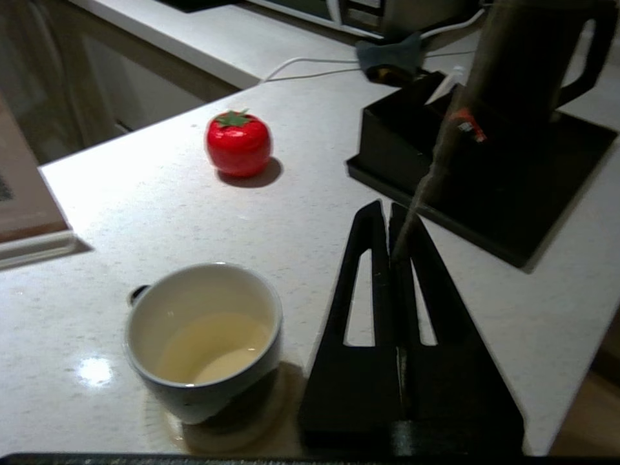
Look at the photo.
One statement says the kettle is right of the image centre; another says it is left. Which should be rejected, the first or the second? The second
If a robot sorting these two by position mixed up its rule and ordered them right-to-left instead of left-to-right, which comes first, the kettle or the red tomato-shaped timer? The kettle
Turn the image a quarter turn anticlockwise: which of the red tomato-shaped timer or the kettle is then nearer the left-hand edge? The kettle
